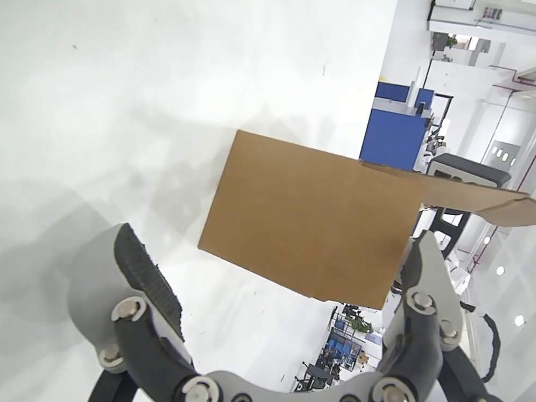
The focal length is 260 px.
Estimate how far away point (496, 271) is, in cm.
599.9
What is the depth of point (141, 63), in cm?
9.5
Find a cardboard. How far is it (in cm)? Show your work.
Pixel: (320, 223)
Edges: (362, 305), (392, 169)
Apparent size = √((392 − 362)² + (305 − 169)²) = 139 px
Real size ≈ 7.8 cm
Depth = focal length × real size ÷ apparent size = 260 × 7.8 ÷ 139 = 14.6 cm
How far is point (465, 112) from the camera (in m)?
5.84
